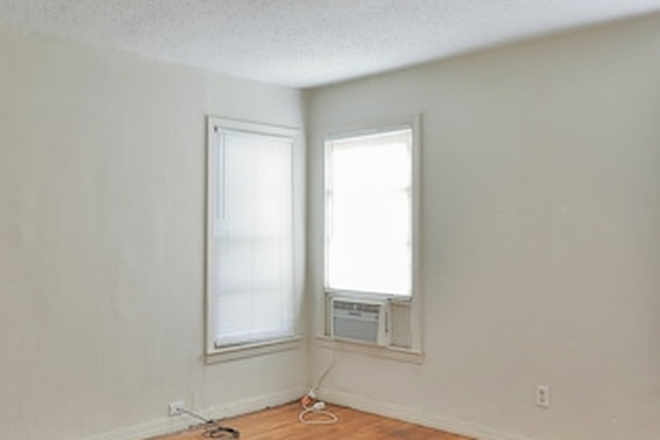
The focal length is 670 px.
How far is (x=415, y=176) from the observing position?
4.79m

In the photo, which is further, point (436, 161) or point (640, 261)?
point (436, 161)

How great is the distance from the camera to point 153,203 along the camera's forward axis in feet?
14.2

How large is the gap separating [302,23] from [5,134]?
1.77 metres

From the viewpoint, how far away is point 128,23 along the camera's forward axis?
358cm

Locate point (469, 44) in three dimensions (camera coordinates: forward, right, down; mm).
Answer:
(4247, 845, -1084)

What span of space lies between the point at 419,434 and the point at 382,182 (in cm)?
175

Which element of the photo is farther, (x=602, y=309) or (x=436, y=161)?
(x=436, y=161)

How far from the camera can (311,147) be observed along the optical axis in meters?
5.43

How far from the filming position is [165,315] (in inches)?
174

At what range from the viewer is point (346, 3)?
11.1 ft

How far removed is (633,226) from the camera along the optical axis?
389cm

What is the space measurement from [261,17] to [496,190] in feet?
6.21

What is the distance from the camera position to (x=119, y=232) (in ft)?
13.6

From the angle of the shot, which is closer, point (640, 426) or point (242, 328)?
point (640, 426)

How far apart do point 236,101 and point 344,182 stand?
1.07 metres

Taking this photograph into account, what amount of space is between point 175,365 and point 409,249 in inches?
71.4

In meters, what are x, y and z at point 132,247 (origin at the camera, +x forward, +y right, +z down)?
(4.22, -1.28, 0.17)

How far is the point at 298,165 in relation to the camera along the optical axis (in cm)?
536

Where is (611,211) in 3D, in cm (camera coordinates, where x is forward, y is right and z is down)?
(397, 155, -5)

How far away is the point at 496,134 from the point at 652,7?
1140mm
